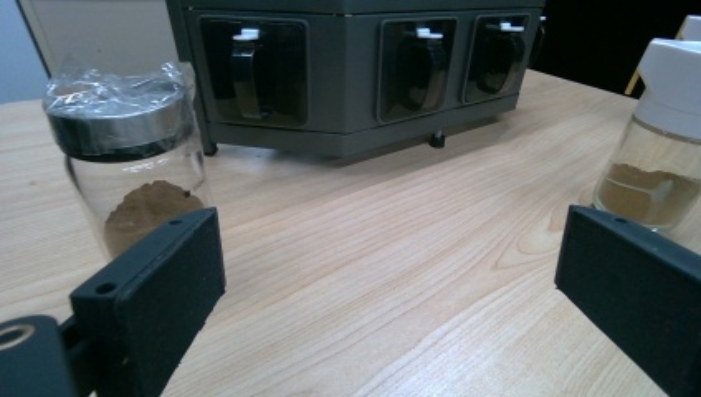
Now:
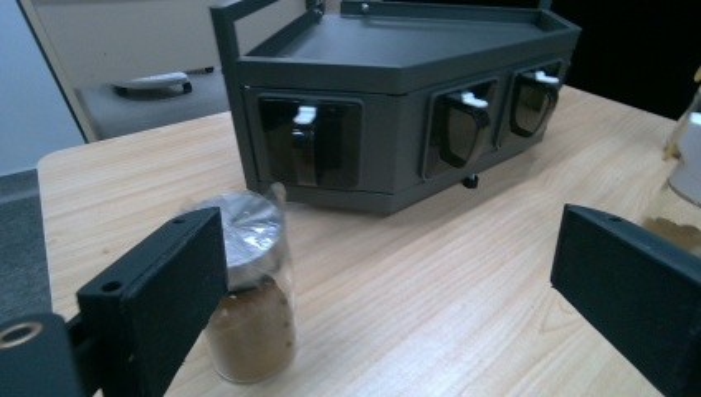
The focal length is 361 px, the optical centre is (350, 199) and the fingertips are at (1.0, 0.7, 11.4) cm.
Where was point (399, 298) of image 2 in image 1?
[341, 234]
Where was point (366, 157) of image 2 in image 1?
[313, 89]
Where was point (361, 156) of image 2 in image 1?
[308, 87]
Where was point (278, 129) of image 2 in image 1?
[219, 54]
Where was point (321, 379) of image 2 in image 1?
[237, 300]
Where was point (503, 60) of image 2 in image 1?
[464, 3]
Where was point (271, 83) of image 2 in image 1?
[214, 4]
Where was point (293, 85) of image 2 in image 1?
[235, 5]
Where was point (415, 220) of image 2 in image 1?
[373, 170]
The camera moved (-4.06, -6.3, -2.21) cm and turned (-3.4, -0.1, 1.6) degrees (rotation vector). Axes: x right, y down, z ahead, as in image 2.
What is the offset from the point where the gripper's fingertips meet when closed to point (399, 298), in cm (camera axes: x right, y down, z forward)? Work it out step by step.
Match in image 1: (341, 234)
Lens distortion: small
Without the rotation = (341, 234) rotated by (3.4, 0.1, -1.6) degrees = (342, 213)
Parallax in y = 213 - 298 = -85 px
Pixels from centre = 213 - 199 = 14 px
Depth = (focal length × move down - pixels from centre × move ahead) / parallax = (361 × (-6.3) - 14 × (-2.21)) / (-85) = (-2274.3 - (-30.94)) / (-85) = -2243.36 / (-85) = 26.4 cm
Right of the camera = (x - centre x) × depth / focal length = (399 - 350) × 26.4 / 361 = 3.6 cm
Down from the camera = (y - centre y) × depth / focal length = (298 - 199) × 26.4 / 361 = 7.2 cm
Offset = (right, down, depth) - fingertips = (3.6, 7.2, 26.4) - (1.0, 0.7, 11.4) = (2.6, 6.5, 15.0) cm
Is that point where the fingertips would close? no
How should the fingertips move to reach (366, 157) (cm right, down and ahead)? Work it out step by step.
Match in image 1: (313, 89)
Lens distortion: small
Without the rotation = (313, 89) rotated by (3.4, 0.1, -1.6) degrees = (309, 66)
Parallax in y = 66 - 157 = -91 px
Pixels from centre = 66 - 199 = -133 px
Depth = (focal length × move down - pixels from centre × move ahead) / parallax = (361 × (-6.3) - (-133) × (-2.21)) / (-91) = (-2274.3 - 293.93) / (-91) = -2568.23 / (-91) = 28.2 cm
Right of the camera = (x - centre x) × depth / focal length = (366 - 350) × 28.2 / 361 = 1.2 cm
Down from the camera = (y - centre y) × depth / focal length = (157 - 199) × 28.2 / 361 = -3.3 cm
Offset = (right, down, depth) - fingertips = (1.2, -3.3, 28.2) - (1.0, 0.7, 11.4) = (0.2, -4.0, 16.8) cm
Is that point where the fingertips would close? no
